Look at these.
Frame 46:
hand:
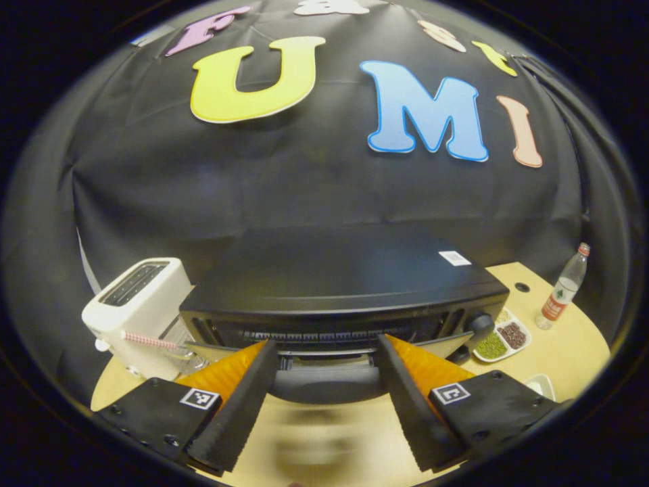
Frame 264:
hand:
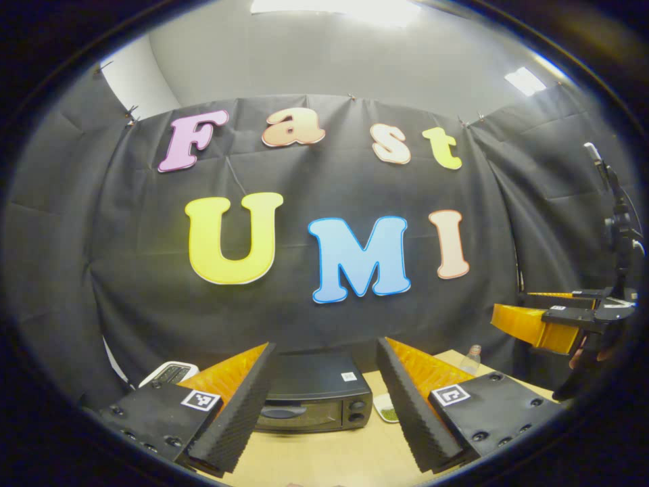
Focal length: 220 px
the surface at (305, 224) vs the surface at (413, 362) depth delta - 0.637 m.
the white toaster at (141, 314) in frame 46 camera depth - 0.207 m.
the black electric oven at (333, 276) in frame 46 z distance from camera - 0.224 m.
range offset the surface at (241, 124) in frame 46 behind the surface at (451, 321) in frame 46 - 0.203 m.
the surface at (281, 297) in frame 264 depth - 0.709 m.
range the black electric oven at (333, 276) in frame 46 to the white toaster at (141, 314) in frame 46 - 0.279 m.
